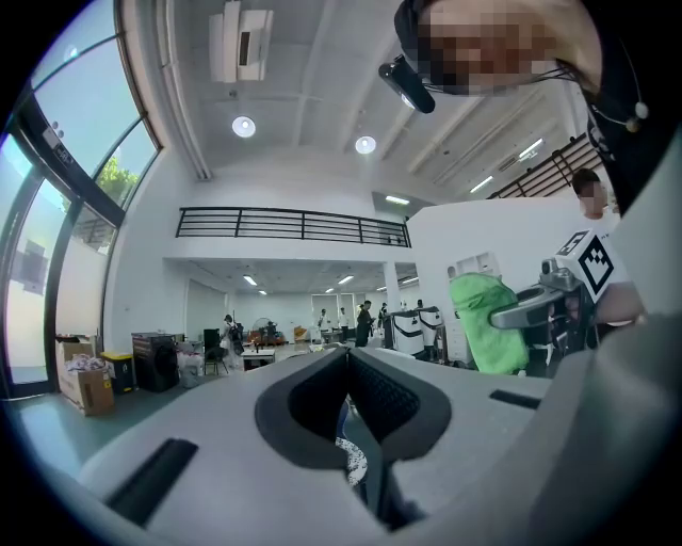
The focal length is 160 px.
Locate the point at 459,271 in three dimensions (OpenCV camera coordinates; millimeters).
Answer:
(2291, 5, 2724)

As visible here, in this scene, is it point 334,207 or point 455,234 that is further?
point 334,207

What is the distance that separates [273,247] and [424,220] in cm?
373.2

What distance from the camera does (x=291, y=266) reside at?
4.105 metres

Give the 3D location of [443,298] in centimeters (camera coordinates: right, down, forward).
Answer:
(224.3, 59.6, 317.9)

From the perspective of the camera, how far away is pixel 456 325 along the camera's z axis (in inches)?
92.90

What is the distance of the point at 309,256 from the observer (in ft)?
11.021

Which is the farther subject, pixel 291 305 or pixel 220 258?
pixel 291 305

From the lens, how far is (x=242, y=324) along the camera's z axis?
649.0 cm

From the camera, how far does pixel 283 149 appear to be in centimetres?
395.4

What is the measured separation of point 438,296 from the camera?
332.7 cm

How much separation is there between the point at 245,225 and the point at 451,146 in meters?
6.651

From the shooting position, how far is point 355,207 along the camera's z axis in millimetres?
4399

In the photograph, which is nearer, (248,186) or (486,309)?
(486,309)

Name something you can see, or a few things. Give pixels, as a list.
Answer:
- patterned seat [352,460]

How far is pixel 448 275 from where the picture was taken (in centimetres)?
291.5

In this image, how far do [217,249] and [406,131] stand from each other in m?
5.939

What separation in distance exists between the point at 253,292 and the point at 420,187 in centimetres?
853.7
